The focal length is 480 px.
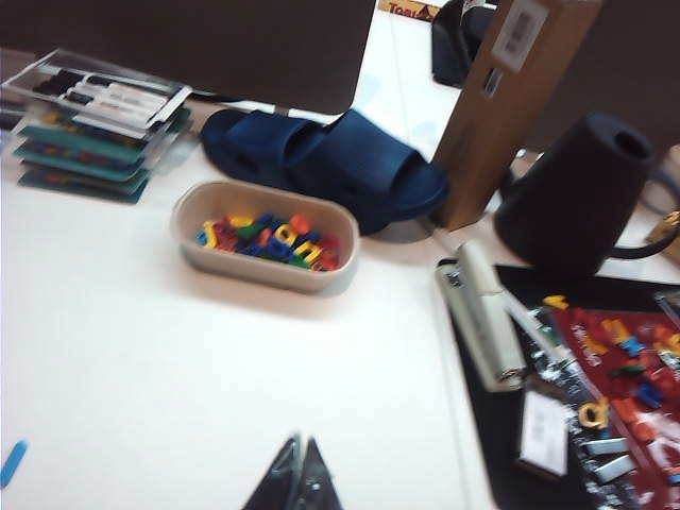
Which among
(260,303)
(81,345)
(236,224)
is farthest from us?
(236,224)

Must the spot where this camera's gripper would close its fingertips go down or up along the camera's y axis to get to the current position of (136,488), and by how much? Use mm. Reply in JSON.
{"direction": "down", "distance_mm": 135}

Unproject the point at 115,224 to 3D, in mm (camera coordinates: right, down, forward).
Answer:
(-251, -31, 528)

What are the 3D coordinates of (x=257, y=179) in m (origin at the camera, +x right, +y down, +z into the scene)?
(-0.108, -0.091, 0.588)

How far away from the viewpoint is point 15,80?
529 mm

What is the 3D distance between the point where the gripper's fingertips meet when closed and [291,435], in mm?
332

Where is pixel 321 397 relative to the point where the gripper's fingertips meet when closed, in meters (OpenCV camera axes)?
(-0.013, 0.093, 0.339)

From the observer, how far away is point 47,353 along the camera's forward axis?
16.27 inches

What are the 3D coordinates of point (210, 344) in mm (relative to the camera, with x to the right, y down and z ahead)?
(-126, 85, 449)

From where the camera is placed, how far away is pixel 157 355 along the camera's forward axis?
0.432 m

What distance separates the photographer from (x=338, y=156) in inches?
21.08

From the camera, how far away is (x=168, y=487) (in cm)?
36.1

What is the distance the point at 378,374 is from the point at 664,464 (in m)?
0.276

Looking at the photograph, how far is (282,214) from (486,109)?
0.251 m

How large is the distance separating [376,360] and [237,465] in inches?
6.30

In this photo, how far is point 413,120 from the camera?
0.812 meters

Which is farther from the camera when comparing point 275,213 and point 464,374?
point 275,213

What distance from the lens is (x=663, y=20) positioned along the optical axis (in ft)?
2.077

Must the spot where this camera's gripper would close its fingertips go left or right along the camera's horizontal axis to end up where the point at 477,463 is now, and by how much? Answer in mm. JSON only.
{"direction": "right", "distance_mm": 123}

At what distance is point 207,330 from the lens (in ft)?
1.507

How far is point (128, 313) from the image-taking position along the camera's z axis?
0.455 metres

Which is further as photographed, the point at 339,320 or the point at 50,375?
the point at 339,320

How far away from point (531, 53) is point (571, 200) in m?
0.180

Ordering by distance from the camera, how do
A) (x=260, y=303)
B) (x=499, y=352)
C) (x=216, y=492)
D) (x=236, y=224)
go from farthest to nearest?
(x=236, y=224) → (x=260, y=303) → (x=499, y=352) → (x=216, y=492)

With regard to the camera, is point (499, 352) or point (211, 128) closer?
point (499, 352)

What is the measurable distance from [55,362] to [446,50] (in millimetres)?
916

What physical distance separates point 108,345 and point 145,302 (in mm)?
54
